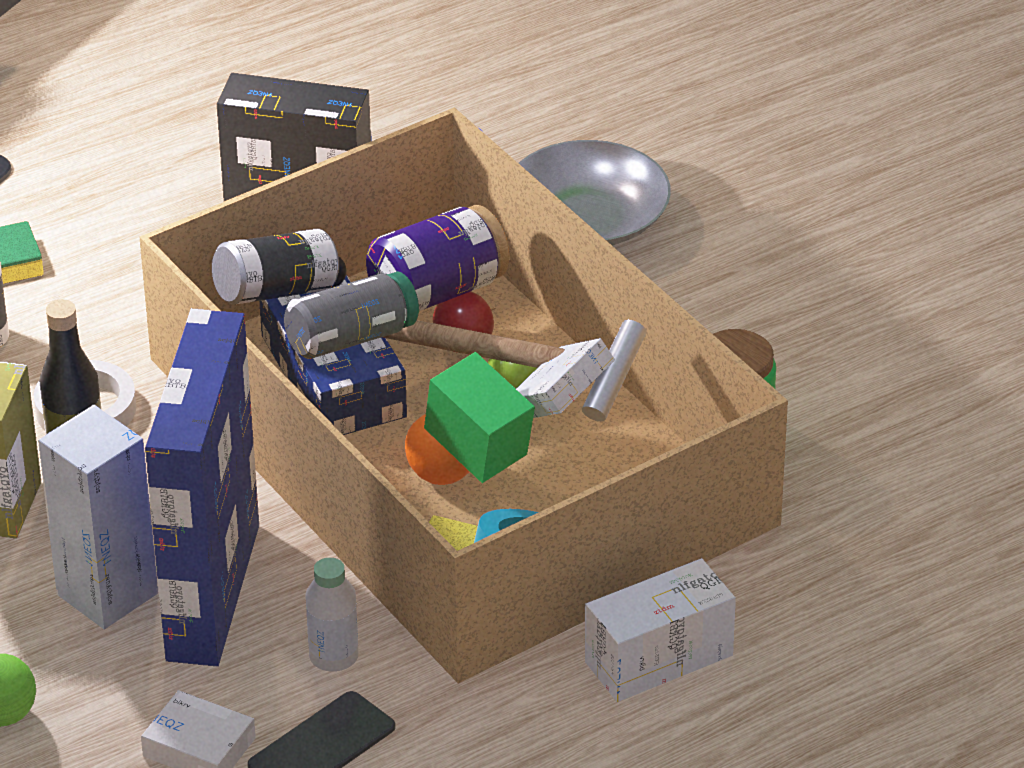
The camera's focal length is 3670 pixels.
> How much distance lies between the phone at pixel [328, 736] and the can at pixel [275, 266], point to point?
They're about 1.8 feet apart.
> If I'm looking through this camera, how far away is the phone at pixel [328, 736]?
Approximately 11.6 feet.
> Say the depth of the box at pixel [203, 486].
I'd estimate 11.4 feet.
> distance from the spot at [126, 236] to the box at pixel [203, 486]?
It comes to 2.4 feet.
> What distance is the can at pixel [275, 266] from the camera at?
The can at pixel [275, 266] sits about 12.6 feet away.
